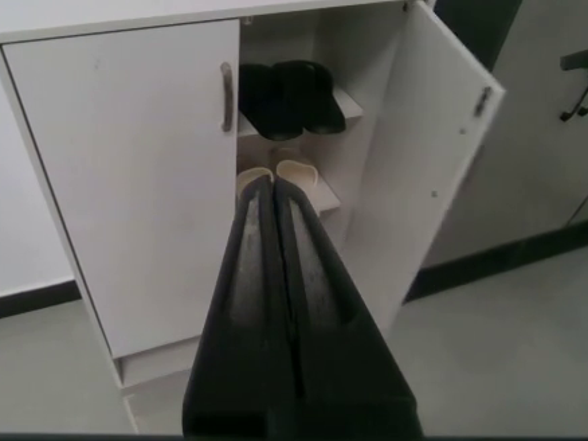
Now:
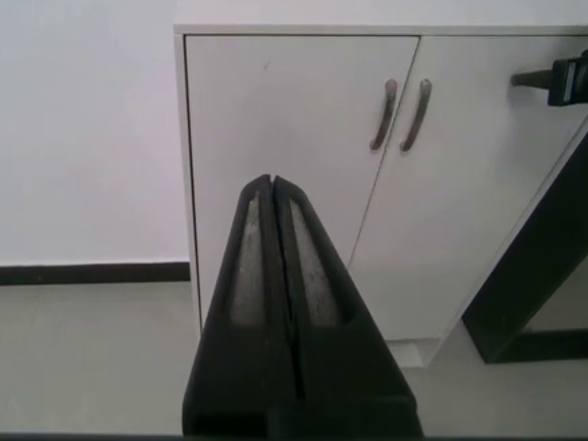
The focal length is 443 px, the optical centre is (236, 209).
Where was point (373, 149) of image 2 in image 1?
[226, 131]
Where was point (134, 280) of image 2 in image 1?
[37, 308]
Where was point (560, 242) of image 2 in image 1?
hidden
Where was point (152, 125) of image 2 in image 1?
[15, 144]
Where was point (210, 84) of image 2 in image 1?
[41, 91]
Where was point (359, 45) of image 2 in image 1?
[183, 34]
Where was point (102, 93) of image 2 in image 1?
out of view
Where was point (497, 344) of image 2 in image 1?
hidden
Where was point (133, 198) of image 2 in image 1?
[14, 223]
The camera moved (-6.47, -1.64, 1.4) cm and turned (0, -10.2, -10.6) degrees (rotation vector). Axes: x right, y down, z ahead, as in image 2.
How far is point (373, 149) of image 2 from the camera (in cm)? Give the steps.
Same point in image 1: (226, 131)
Lens distortion: small
Without the rotation = (226, 131) rotated by (0, 10.2, 10.6) degrees = (320, 137)
Parallax in x = 320 - 373 = -53 px
Pixels from centre = 320 - 236 = 84 px
Depth = (focal length · move right - pixels from centre · move ahead) / parallax = (443 · (-6.47) - 84 · 1.4) / (-53) = (-2866.21 - 117.6) / (-53) = -2983.81 / (-53) = 56.3 cm
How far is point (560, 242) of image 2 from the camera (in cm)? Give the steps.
Same point in image 1: hidden, so can't triangulate
Estimated depth ≈ 77.7 cm
